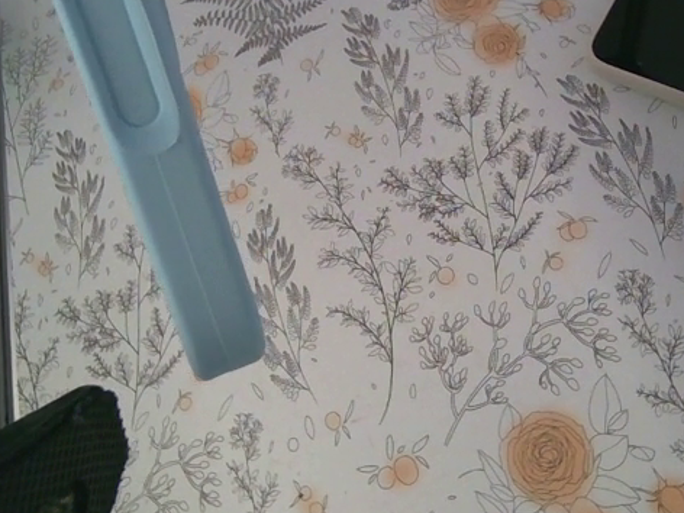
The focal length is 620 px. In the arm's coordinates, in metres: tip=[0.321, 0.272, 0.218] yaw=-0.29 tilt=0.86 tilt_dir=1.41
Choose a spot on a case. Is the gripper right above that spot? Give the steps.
Case: at (136, 118)
Where the gripper would land: (501, 448)
Offset right in the picture ≈ -0.034 m
Offset up in the picture ≈ 0.036 m
Picture right, in the arm's axes = (cos(yaw), sin(yaw)) = (cos(-0.29), sin(-0.29)) = (0.958, -0.286)
Picture up, in the arm's axes = (-sin(yaw), cos(yaw)) = (0.286, 0.958)
Move = offset right * picture right + offset up * picture up = -0.034 * (0.958, -0.286) + 0.036 * (0.286, 0.958) = (-0.022, 0.044) m
Target = tip + move = (0.321, 0.272) + (-0.022, 0.044) = (0.299, 0.316) m
Length of the move = sqrt((-0.022)^2 + 0.044^2) = 0.049 m
Lined up (within 0.02 m)? 0.049 >= 0.02, so no
